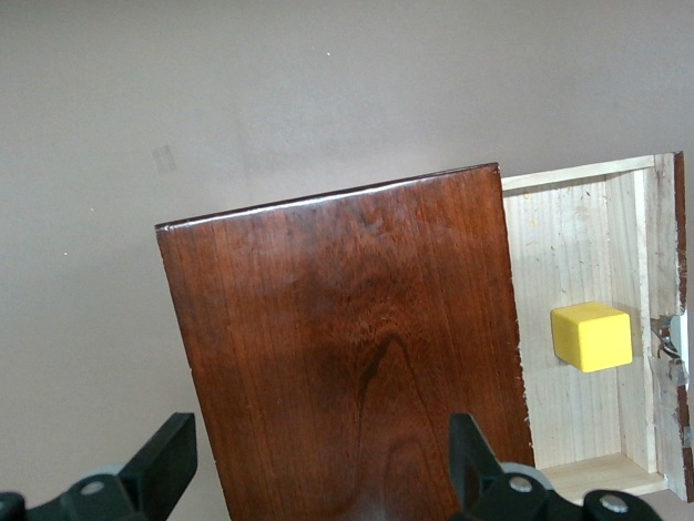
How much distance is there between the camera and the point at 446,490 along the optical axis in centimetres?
35.2

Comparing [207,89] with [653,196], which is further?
[207,89]

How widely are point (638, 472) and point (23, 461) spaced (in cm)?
72.9

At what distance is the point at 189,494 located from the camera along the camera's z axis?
22.54 inches

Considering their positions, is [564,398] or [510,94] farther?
[510,94]

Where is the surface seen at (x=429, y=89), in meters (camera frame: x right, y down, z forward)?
(0.097, -0.202, 0.508)

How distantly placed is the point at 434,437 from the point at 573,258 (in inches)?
8.89

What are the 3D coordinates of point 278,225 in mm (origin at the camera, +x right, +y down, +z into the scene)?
(-50, -26, 317)

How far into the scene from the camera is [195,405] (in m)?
0.555

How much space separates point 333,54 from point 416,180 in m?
0.265

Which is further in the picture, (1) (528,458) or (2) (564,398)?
(2) (564,398)

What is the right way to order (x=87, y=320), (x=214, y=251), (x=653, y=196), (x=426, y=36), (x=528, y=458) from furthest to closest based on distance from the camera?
(x=87, y=320) > (x=426, y=36) > (x=653, y=196) > (x=528, y=458) > (x=214, y=251)

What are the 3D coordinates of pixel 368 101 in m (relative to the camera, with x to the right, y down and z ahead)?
(0.025, -0.187, 0.508)

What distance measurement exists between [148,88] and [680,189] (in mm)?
546

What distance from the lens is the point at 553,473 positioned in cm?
44.1

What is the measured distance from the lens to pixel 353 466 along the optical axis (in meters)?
0.346

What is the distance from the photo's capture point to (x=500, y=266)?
12.81 inches

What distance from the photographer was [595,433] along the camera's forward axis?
17.76 inches

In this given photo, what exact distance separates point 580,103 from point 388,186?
13.69 inches

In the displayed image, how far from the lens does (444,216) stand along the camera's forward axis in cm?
31.9

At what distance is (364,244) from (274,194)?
233 mm

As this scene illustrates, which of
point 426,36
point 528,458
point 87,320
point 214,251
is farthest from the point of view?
point 87,320

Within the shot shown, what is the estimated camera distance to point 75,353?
54.0 centimetres
